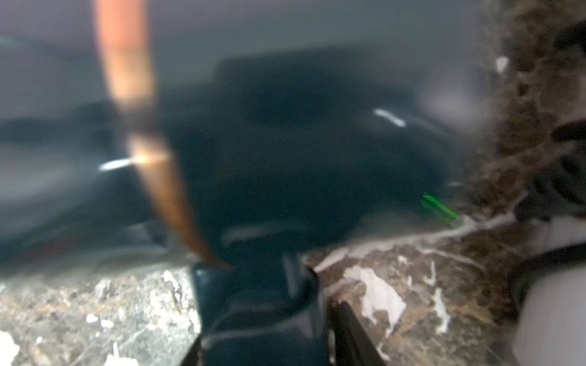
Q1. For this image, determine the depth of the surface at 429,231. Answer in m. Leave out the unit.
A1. 0.097

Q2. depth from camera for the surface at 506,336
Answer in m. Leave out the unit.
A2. 0.101

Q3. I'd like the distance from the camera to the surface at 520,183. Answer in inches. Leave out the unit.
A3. 3.8

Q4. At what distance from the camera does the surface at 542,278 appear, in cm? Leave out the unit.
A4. 8.0

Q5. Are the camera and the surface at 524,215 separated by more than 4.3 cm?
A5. Yes

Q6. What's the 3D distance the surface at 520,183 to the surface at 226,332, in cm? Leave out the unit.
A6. 11.0

